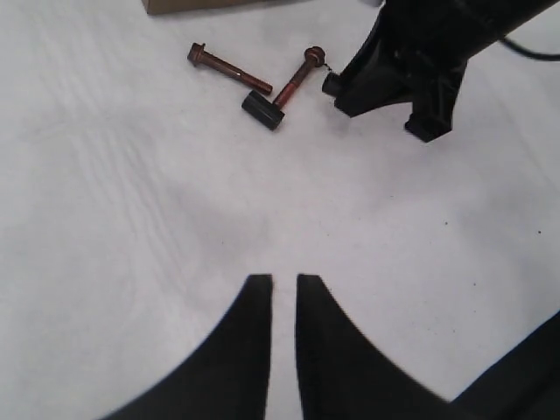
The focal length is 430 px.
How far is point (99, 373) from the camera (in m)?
0.291
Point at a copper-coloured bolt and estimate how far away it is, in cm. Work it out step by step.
Pixel: (199, 56)
Edges: (191, 50), (268, 83)
Apparent span = sqrt((268 - 191)**2 + (83 - 50)**2) = 84 px
Physical span ~ 7.1 cm
Distance from the camera = focal length * physical span / apparent span = 430 * 7.1 / 84 = 36.3 cm
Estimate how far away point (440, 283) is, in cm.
38.8
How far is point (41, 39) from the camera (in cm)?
34.3
